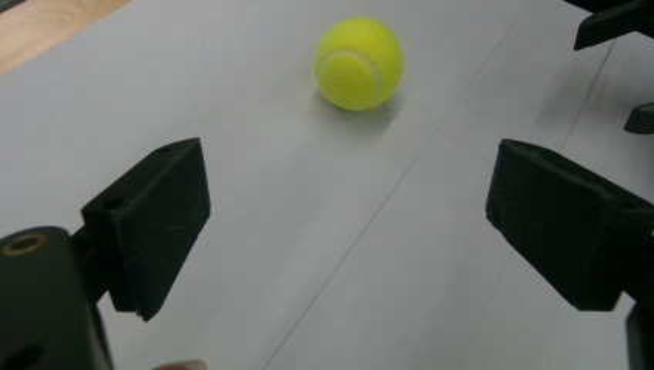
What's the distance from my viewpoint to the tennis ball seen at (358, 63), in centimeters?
22.4 cm
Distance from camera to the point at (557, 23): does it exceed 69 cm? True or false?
false
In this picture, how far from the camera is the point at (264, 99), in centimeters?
27.4 cm
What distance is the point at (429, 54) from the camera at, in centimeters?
31.5 cm
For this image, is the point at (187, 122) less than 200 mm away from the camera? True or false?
false
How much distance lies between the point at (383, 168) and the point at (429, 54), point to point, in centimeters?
13.7 cm
